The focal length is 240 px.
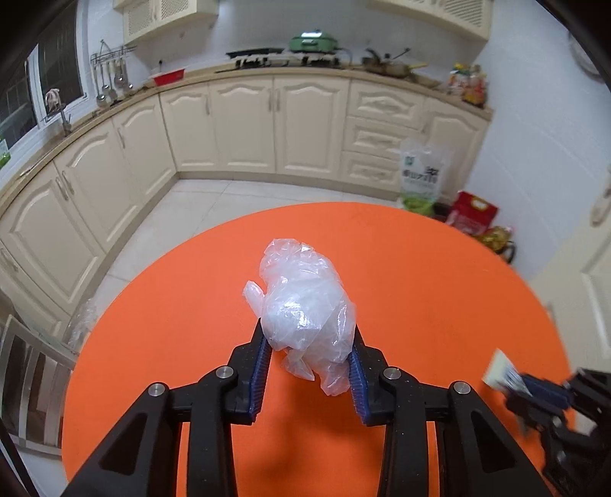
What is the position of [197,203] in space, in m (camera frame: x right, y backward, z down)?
(-0.648, -1.322, -0.379)

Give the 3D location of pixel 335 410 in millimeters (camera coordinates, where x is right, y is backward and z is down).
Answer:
(17, -126, 85)

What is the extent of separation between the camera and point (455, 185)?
116.6cm

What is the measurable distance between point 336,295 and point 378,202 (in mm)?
1404

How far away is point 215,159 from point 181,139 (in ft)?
0.89

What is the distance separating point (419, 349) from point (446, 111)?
1253 mm

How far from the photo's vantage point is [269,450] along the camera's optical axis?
109 millimetres

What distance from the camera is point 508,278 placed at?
197 millimetres

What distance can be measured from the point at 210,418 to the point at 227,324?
111mm

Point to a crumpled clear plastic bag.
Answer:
(303, 301)

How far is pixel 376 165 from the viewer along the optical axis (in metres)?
1.21

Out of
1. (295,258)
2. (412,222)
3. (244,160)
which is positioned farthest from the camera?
(244,160)

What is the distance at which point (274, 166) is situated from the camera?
4.361 feet

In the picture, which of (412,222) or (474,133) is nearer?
(412,222)

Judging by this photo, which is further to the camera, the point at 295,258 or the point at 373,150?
the point at 373,150

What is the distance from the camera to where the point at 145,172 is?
117.3 cm

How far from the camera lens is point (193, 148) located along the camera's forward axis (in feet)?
4.19

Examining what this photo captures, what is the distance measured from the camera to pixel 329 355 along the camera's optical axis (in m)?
0.10
